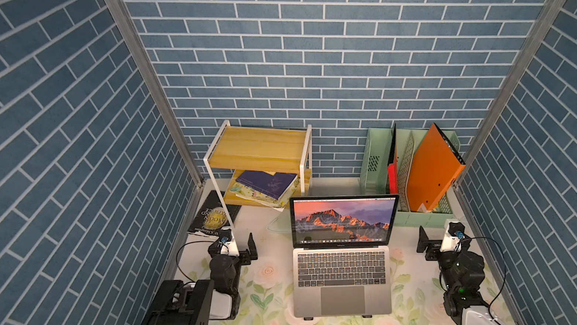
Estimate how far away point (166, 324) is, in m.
0.448
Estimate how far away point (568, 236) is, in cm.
72.1
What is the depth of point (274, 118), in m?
1.031
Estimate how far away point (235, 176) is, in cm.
101.5
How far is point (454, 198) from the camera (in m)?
1.189
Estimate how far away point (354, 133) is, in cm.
107.6
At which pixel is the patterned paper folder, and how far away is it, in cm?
(409, 148), 106.0 cm
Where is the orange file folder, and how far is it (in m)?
(436, 161), 0.851 m
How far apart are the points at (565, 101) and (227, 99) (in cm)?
102.8
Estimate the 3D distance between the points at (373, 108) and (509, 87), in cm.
45.3
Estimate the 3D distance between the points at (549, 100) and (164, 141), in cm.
125.9
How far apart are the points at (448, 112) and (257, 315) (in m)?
0.983
